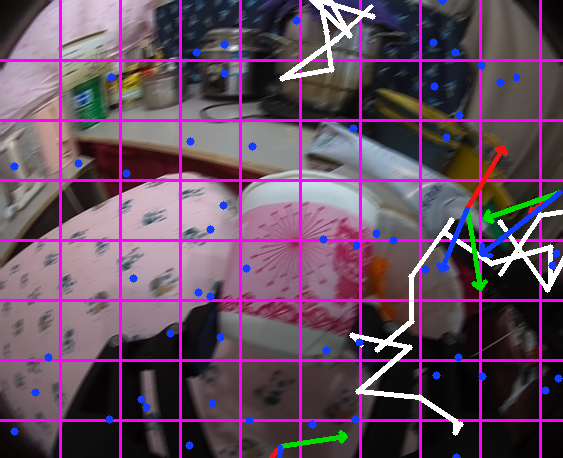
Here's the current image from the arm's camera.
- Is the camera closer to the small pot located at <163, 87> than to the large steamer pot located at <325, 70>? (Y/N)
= N.
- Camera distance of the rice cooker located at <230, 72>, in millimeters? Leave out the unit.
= 513
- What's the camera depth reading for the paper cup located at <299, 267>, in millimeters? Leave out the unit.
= 87
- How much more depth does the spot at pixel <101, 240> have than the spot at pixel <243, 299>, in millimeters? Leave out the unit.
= 150
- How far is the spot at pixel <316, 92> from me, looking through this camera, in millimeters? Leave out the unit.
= 428
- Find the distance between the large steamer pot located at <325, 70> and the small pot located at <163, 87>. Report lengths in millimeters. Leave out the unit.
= 499
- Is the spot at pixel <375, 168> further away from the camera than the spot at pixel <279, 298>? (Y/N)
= Y.
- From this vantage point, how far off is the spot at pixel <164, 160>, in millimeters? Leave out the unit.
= 431
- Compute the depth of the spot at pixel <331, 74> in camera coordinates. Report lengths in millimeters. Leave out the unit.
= 383
